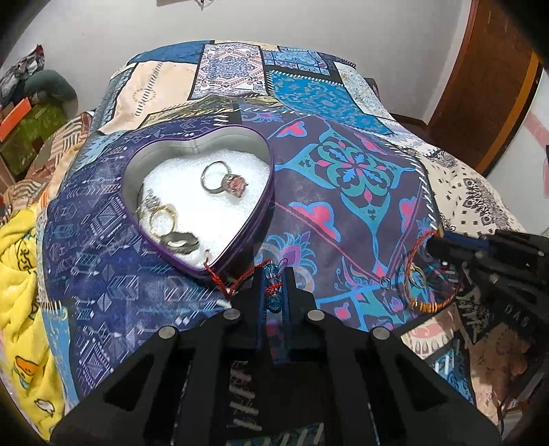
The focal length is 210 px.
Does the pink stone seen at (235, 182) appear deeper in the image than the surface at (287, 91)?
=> No
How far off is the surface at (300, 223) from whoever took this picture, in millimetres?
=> 144 mm or so.
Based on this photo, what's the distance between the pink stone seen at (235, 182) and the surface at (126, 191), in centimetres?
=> My estimate is 7.1 cm.
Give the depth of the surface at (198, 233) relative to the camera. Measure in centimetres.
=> I'd estimate 10.6 cm.
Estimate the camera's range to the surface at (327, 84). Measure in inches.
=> Close to 18.5 in.
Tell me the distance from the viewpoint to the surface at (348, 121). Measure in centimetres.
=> It's about 35.6 cm away.
